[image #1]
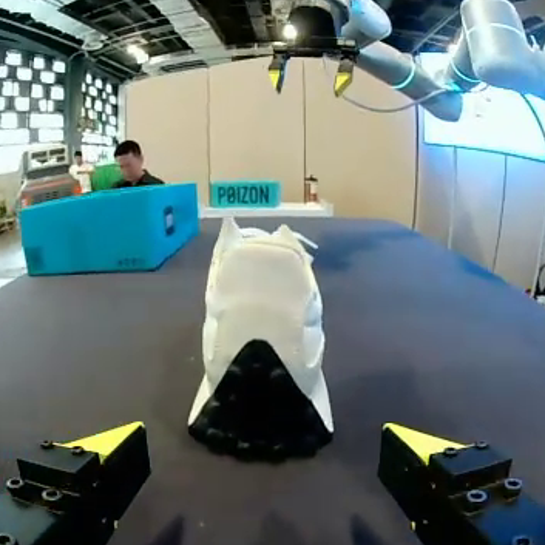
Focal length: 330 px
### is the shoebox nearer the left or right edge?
left

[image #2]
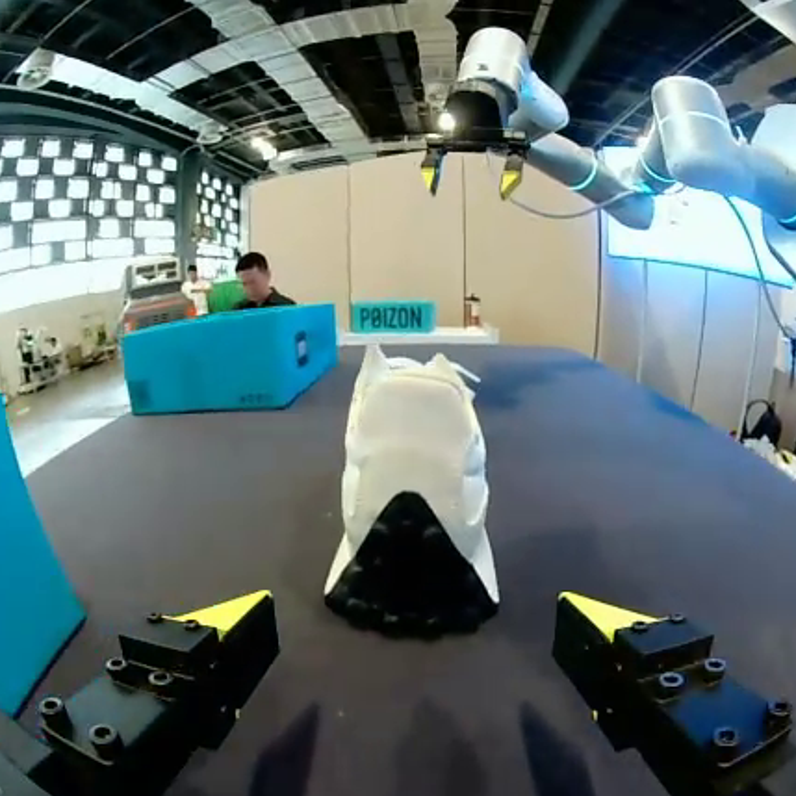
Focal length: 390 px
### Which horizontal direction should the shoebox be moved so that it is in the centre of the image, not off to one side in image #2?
right

